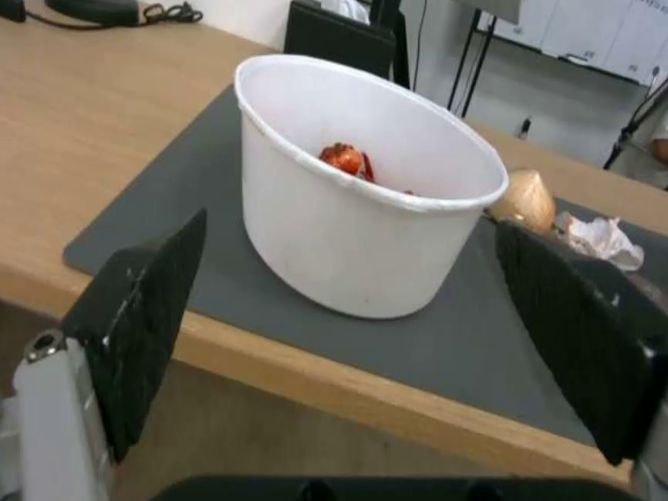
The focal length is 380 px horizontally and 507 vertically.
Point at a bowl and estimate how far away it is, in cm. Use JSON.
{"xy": [360, 184], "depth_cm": 23.0}
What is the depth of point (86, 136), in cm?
38.4
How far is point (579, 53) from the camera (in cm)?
253.1
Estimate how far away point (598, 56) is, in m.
2.536
